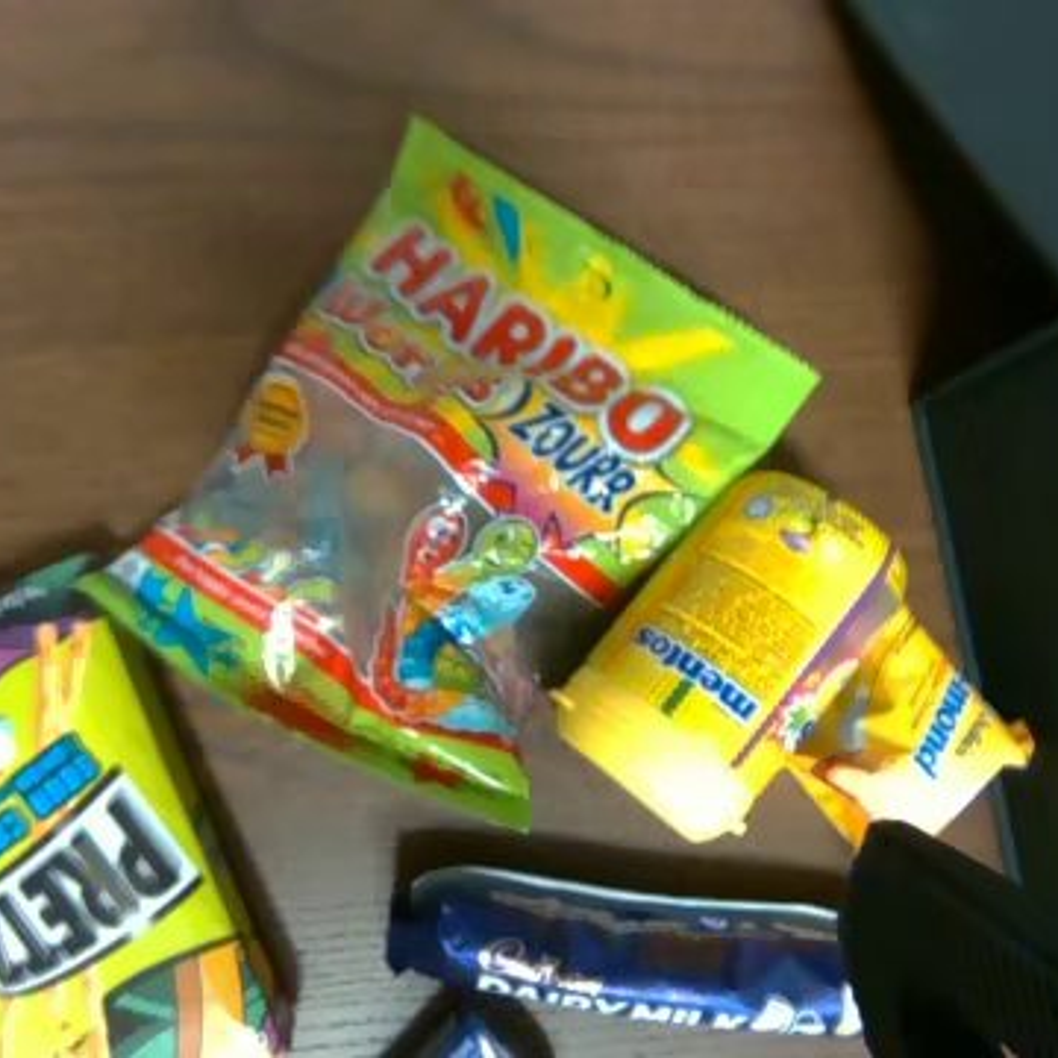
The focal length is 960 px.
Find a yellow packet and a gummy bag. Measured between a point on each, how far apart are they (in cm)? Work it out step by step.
Yellow packet: pixel (909, 745), depth: about 25.0 cm
Gummy bag: pixel (518, 401), depth: about 26.9 cm
Offset in the image plane: about 13.7 cm
Depth offset = 26.9 - 25.0 = 1.9 cm
Distance = sqrt(offset in the image plane^2 + depth offset^2) = sqrt(13.7^2 + 1.9^2) = 13.8 cm
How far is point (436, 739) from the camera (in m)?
0.26
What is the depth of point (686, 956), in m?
0.26
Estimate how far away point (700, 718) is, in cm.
23.5
